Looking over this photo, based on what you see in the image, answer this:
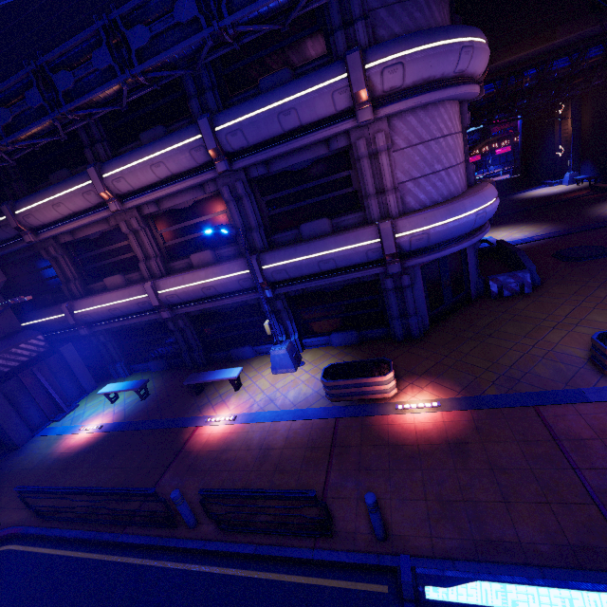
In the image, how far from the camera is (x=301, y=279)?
1158 centimetres

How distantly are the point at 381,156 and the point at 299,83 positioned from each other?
322cm

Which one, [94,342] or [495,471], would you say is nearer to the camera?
[495,471]

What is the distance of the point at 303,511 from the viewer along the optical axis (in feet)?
21.9

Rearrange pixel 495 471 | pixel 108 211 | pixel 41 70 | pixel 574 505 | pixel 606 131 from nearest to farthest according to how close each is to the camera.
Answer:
pixel 574 505, pixel 495 471, pixel 41 70, pixel 108 211, pixel 606 131

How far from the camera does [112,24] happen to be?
700 cm

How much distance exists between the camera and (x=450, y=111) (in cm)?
992

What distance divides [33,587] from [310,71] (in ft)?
50.6

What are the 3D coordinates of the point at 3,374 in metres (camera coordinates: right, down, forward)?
(-12.94, 3.04, 13.08)

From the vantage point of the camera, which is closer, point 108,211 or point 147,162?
point 147,162

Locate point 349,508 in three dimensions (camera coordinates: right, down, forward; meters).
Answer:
(0.98, 4.36, 6.44)

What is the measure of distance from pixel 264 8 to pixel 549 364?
11442 millimetres

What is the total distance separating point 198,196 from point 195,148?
2165 millimetres

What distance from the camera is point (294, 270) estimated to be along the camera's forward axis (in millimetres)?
11047

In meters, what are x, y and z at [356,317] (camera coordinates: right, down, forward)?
(2.19, 0.57, 12.61)

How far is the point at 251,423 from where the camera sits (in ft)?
32.4

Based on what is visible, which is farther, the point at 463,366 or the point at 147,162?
the point at 147,162

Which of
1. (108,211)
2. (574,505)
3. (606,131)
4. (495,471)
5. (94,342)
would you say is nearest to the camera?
(574,505)

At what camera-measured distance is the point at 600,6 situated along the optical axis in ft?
39.3

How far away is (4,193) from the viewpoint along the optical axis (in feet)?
46.3

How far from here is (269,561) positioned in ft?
20.0

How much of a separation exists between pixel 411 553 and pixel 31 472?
1292 cm

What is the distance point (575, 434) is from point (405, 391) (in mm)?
3857
